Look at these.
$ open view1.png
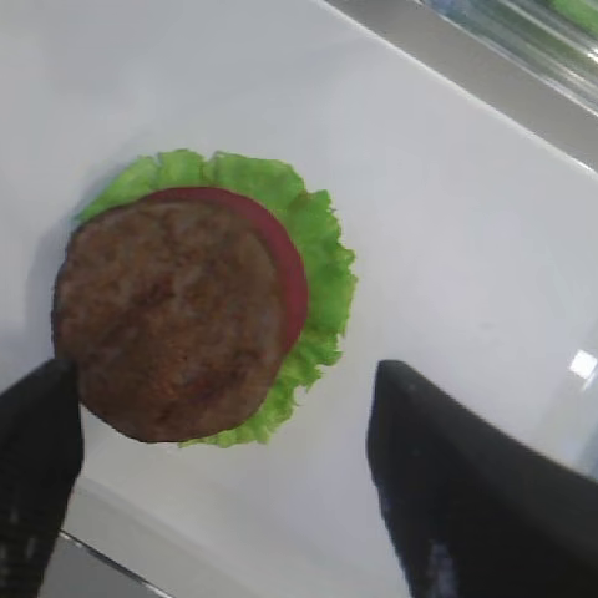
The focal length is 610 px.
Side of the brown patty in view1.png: left.
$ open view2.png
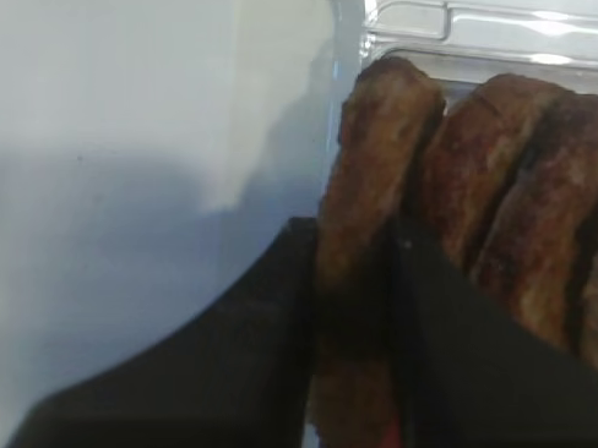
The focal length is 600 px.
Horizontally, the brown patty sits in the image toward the right.
